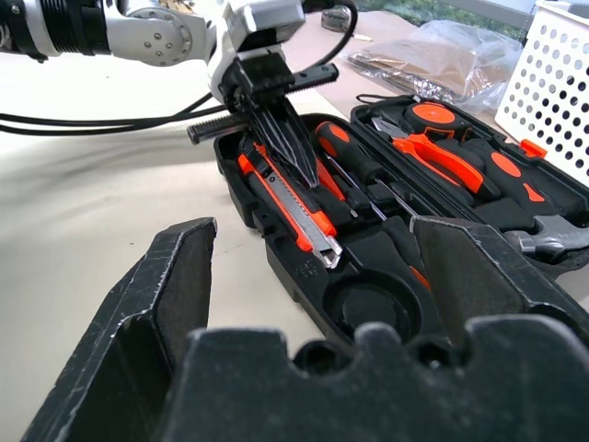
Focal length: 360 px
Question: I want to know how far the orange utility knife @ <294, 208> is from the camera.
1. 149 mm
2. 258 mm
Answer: 2

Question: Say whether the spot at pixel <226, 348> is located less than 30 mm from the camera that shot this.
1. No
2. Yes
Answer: 1

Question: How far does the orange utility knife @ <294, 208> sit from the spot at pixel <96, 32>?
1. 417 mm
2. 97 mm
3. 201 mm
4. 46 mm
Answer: 3

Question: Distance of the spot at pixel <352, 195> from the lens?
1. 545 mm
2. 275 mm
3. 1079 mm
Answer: 2

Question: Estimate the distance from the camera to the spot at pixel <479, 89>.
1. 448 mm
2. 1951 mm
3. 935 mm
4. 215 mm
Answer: 1

